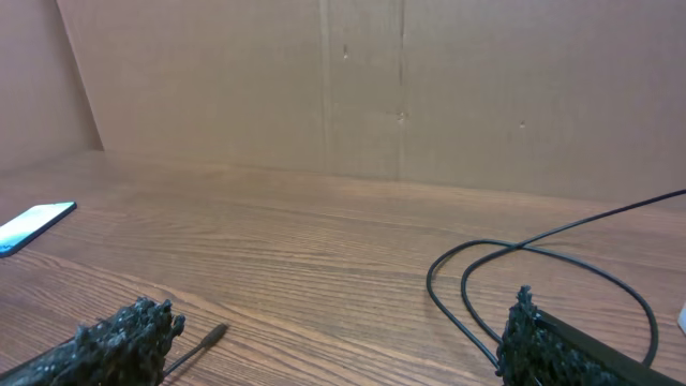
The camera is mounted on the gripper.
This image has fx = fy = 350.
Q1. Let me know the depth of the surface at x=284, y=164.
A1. The camera is 73.8 cm from the surface at x=284, y=164.

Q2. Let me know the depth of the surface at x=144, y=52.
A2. The camera is 76.7 cm from the surface at x=144, y=52.

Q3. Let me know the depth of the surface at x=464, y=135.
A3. The camera is 57.9 cm from the surface at x=464, y=135.

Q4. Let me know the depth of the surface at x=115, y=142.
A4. The camera is 92.0 cm from the surface at x=115, y=142.

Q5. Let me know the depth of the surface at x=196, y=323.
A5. The camera is 35.1 cm from the surface at x=196, y=323.

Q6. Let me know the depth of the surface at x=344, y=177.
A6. The camera is 68.4 cm from the surface at x=344, y=177.

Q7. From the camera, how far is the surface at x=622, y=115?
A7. Somewhere near 48.8 cm.

